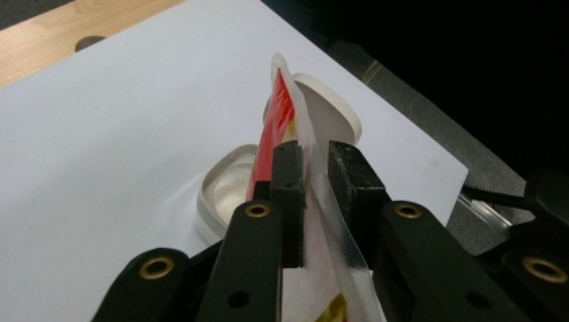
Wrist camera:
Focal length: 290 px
Along the camera's viewing axis, pixel x=86, y=18 is 40.1 centimeters out.
Comparing pixel x=173, y=225 and pixel x=297, y=165, the smaller distance from the camera belongs to pixel x=297, y=165.
With pixel x=386, y=105 set to zero depth, pixel x=518, y=216 sits at 84.0 centimeters.
From where the picture was taken, pixel x=452, y=288 is about 5.2 centimeters away.
distance from pixel x=518, y=216 to pixel x=173, y=225 is roughly 155.0 centimeters
